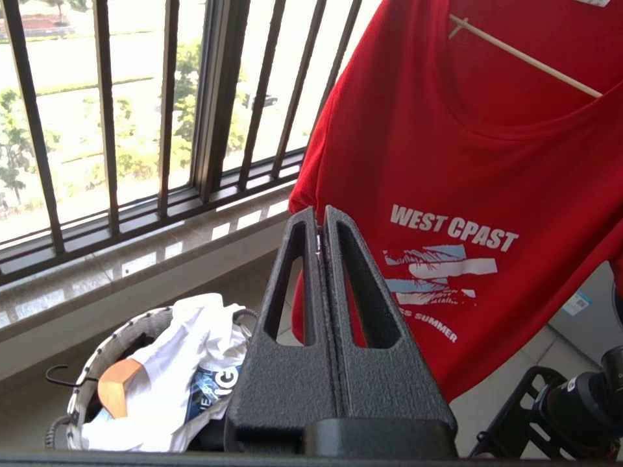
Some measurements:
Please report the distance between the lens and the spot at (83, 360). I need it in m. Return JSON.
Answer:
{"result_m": 1.21}
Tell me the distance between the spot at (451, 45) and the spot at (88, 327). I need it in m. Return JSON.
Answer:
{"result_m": 1.23}
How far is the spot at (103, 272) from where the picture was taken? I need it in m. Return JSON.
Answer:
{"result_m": 1.22}
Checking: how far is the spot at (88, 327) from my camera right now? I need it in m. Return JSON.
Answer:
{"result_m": 1.23}
